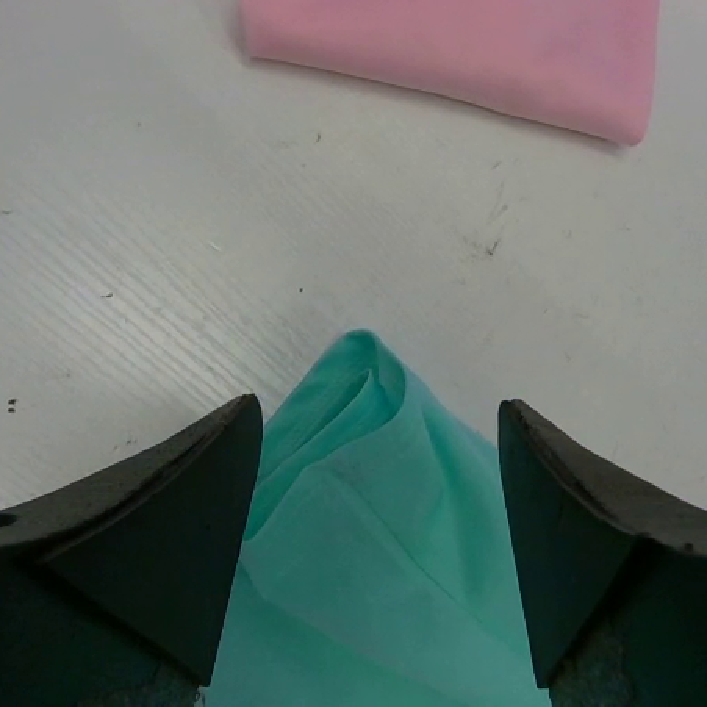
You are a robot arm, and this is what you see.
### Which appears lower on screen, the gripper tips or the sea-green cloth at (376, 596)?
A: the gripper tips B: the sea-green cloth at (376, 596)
B

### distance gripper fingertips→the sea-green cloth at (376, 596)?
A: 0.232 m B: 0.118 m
B

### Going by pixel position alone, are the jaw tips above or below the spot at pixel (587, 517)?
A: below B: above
B

